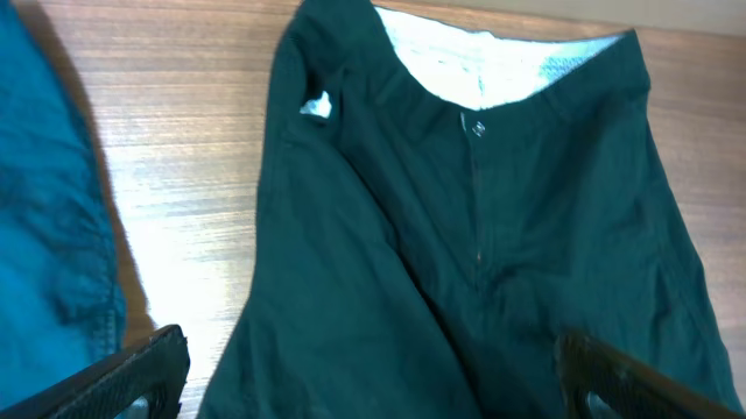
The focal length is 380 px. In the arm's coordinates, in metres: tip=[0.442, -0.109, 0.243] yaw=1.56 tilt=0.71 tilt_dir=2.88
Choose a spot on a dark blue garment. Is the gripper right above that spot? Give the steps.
Dark blue garment: pixel (61, 291)
Spot straight below the gripper: (313, 311)
Offset right in the image ≈ -0.173 m
Offset up in the image ≈ 0.013 m
Image right, in the arm's axes = (cos(yaw), sin(yaw)) = (cos(1.56), sin(1.56)) = (0.011, 1.000)
Image up, in the arm's axes = (-sin(yaw), cos(yaw)) = (-1.000, 0.011)
Move = offset right × image right + offset up × image up = -0.173 × (0.011, 1.000) + 0.013 × (-1.000, 0.011) = (-0.015, -0.173) m
New position = tip + move = (0.442, -0.109) + (-0.015, -0.173) = (0.427, -0.282) m
Distance to move = √((-0.015)² + (-0.173)²) = 0.174 m
Lined up (within 0.02 m)? 0.174 ≥ 0.02, so no
